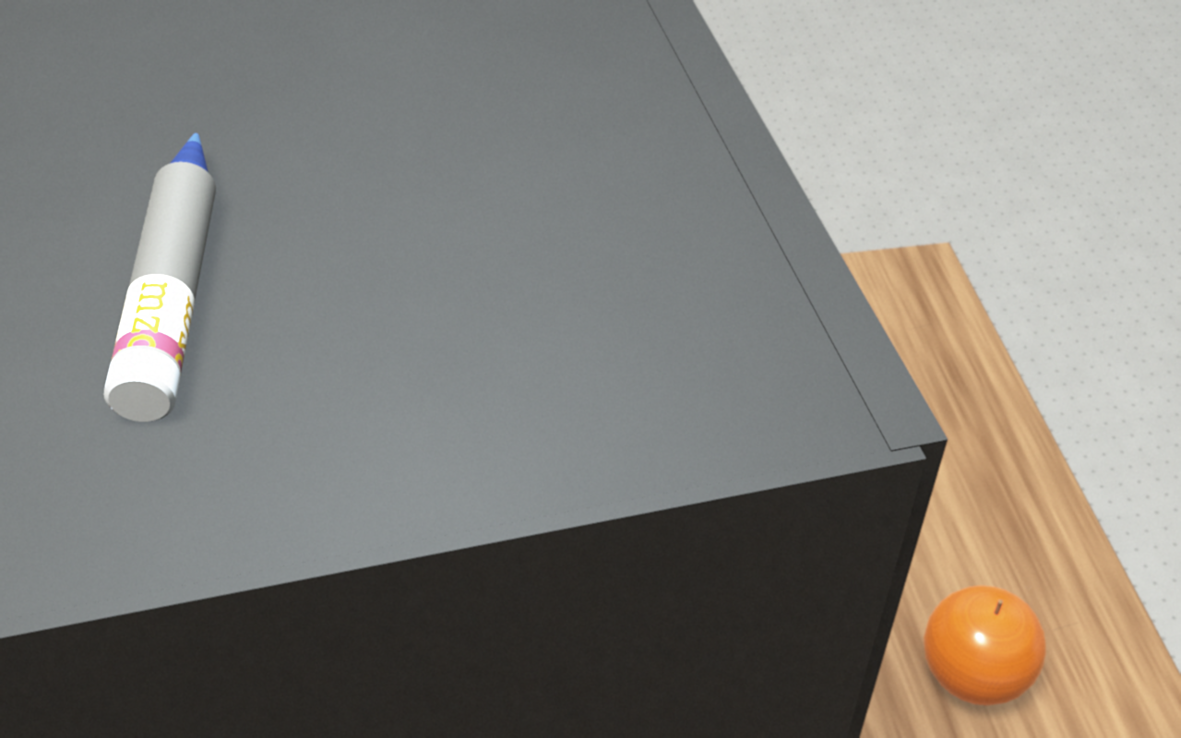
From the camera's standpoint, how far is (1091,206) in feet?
8.556

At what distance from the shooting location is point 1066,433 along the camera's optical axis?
223.1 cm

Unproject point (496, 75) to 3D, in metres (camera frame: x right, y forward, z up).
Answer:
(-0.025, 0.406, 0.079)

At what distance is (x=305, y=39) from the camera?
1.364 feet

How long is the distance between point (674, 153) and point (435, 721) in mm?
152

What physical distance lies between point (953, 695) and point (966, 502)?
0.477 ft

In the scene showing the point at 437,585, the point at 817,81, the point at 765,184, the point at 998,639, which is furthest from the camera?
the point at 817,81

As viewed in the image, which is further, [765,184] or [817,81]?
[817,81]

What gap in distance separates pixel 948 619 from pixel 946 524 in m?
0.116

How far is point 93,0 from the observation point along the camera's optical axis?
42.6cm

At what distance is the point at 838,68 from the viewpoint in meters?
2.877

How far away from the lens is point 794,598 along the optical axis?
0.339 meters

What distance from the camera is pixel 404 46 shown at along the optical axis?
0.415m

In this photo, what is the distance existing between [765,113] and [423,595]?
2544mm

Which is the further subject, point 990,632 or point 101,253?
point 990,632

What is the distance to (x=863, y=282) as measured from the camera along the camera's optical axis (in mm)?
1036

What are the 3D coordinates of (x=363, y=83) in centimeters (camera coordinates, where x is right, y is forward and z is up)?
(-6.0, 40.2, 7.6)
